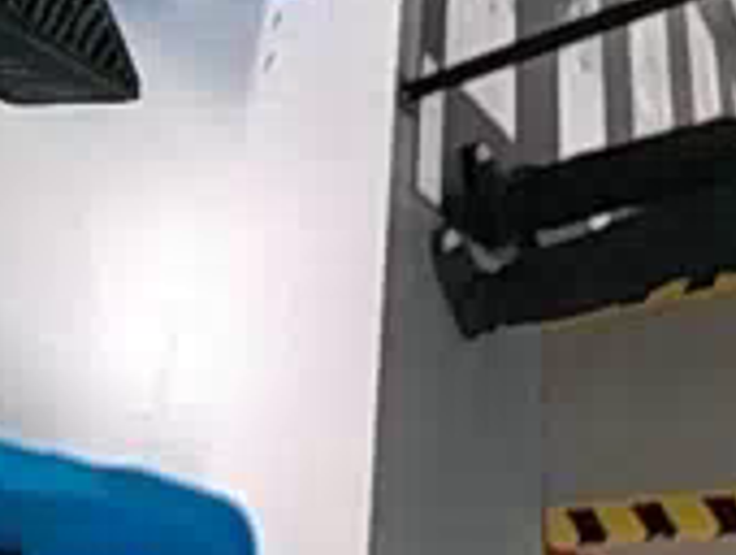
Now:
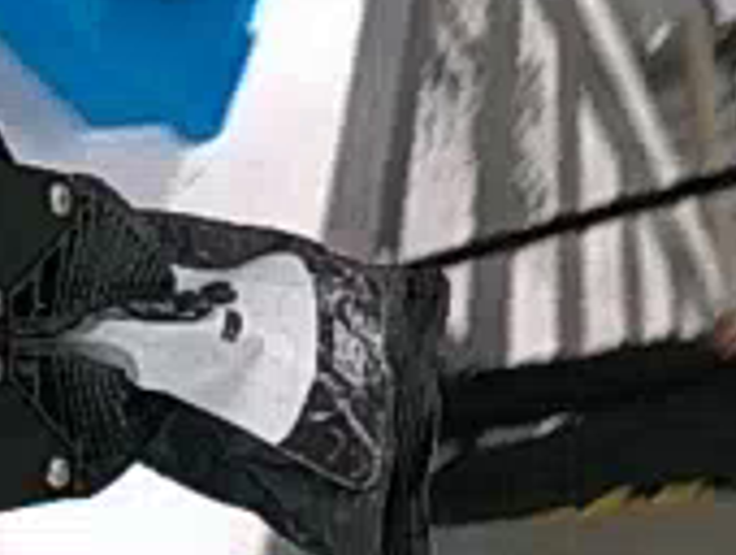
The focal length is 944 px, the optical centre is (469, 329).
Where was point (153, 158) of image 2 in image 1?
[238, 2]
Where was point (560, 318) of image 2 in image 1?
[610, 113]
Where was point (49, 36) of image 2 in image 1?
out of view
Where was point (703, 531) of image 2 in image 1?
out of view
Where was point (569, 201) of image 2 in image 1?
out of view
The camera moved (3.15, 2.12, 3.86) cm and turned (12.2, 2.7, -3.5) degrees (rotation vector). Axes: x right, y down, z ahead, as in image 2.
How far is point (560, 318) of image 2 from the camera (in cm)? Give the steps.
Same point in image 1: (610, 113)
Lens distortion: small
With the camera's turn undone = (610, 113) rotated by (-12.2, -2.7, 3.5) degrees = (568, 326)
Disparity in x = 568 - 560 = 8 px, too small to triangulate
Depth by eye ≈ 375.4 cm
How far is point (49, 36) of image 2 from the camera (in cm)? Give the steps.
Same point in image 1: out of view, so can't triangulate
Depth by eye ≈ 46.4 cm
